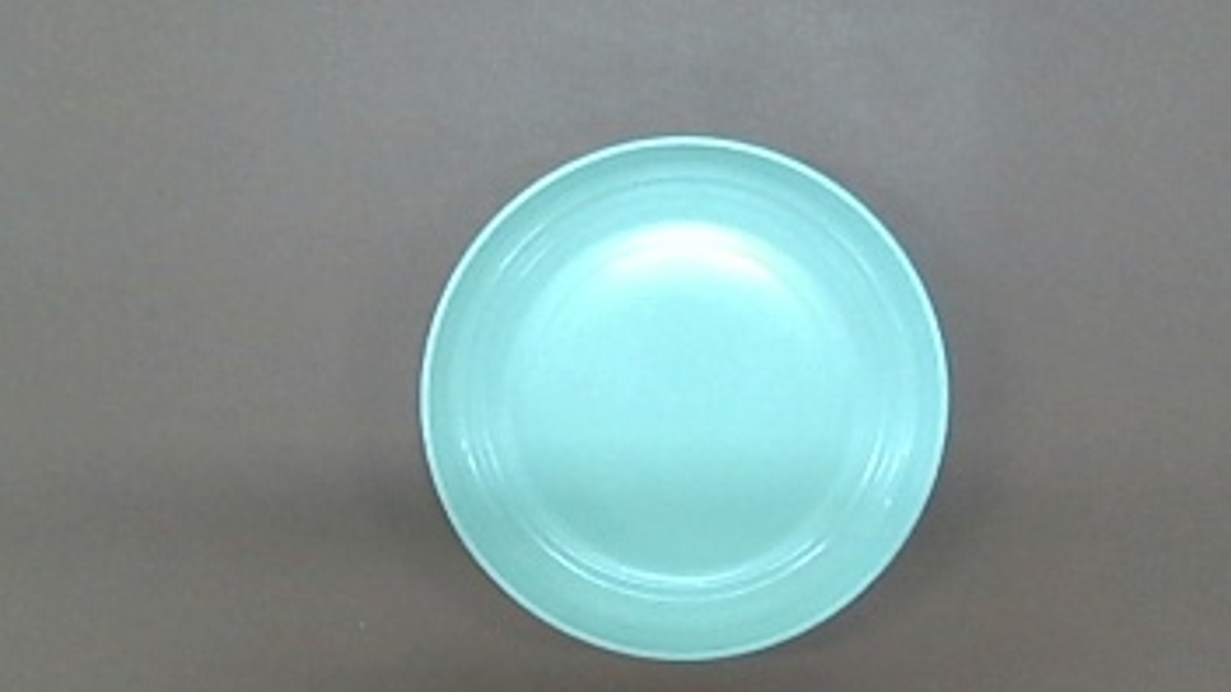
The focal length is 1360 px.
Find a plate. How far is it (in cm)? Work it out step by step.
Location: (687, 365)
Opposite edges: (421, 398), (945, 398)
Apparent span = 945 - 421 = 524 px
True span ≈ 19.8 cm
Depth = focal length * true span / apparent span = 1360 * 19.8 / 524 = 51.4 cm
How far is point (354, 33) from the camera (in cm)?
51.3
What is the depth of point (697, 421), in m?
0.530
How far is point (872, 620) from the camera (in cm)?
54.5
